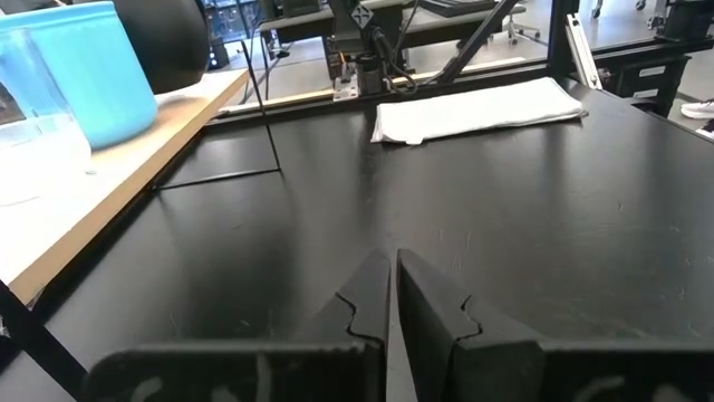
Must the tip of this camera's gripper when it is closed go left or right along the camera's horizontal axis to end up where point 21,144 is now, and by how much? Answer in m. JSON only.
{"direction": "left", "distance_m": 0.178}

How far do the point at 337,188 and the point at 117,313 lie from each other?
10.70 inches

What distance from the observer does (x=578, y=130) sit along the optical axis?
0.488 meters

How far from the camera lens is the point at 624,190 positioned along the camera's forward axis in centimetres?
36.7

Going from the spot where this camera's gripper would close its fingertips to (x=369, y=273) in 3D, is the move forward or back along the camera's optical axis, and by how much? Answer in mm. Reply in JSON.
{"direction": "back", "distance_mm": 22}

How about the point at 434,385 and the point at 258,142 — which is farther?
the point at 258,142

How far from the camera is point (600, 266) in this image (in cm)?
29.2

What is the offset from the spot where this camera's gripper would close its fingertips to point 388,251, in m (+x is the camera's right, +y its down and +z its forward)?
(0.018, 0.027, 0.243)

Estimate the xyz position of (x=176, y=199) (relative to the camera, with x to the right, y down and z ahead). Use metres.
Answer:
(-0.268, -0.008, 0.525)

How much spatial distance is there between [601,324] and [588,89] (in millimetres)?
496

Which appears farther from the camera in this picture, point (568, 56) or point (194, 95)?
point (568, 56)

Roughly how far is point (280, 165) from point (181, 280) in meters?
0.240

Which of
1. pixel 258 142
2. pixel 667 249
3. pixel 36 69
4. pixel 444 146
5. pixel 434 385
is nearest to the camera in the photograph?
pixel 434 385

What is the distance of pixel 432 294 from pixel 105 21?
0.306 meters

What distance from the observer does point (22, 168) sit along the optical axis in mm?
180

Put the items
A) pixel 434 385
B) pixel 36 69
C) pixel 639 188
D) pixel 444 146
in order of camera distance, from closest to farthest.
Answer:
pixel 434 385
pixel 36 69
pixel 639 188
pixel 444 146

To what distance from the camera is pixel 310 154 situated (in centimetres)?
57.3

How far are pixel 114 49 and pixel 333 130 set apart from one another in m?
0.406

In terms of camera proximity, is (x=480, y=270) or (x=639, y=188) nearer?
(x=480, y=270)

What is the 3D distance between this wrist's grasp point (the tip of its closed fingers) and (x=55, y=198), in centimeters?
20.6

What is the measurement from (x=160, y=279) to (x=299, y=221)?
15.8 cm

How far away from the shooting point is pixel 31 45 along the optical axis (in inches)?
7.46

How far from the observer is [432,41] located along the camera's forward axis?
1110mm

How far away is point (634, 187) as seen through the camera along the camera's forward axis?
1.207 ft

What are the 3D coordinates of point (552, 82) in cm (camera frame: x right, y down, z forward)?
(33.4, -21.2, 62.0)

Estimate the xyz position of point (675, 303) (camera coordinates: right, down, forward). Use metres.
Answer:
(0.225, 0.070, 0.255)

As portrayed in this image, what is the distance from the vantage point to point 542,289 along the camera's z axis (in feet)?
0.931
